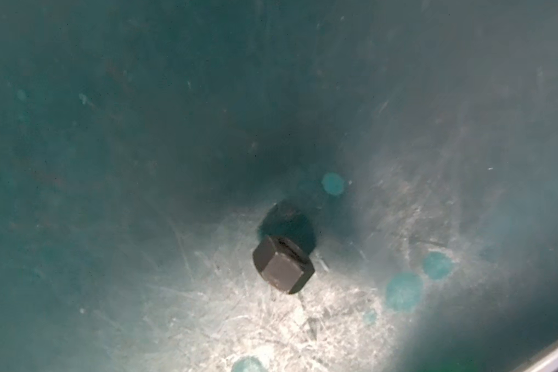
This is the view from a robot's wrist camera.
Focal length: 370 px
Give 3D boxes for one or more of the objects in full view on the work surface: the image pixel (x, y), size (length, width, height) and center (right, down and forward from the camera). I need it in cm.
- metal hex nut: [279, 261], [2.1, 1.3, 2.1], [0.1, 2.7, 14.2] cm

